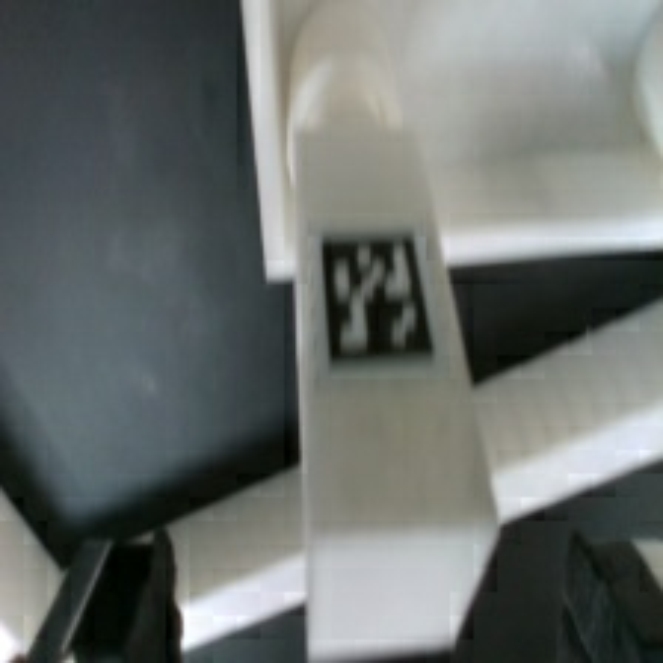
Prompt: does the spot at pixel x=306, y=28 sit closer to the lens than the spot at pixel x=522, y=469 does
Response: Yes

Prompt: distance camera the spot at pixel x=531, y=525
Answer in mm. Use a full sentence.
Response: The spot at pixel x=531, y=525 has a depth from the camera of 259 millimetres.

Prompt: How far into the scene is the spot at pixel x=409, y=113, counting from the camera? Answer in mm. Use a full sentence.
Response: In camera coordinates, the spot at pixel x=409, y=113 has a depth of 159 millimetres.

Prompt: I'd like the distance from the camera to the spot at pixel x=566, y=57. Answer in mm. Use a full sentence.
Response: Measured from the camera, the spot at pixel x=566, y=57 is 155 millimetres away.

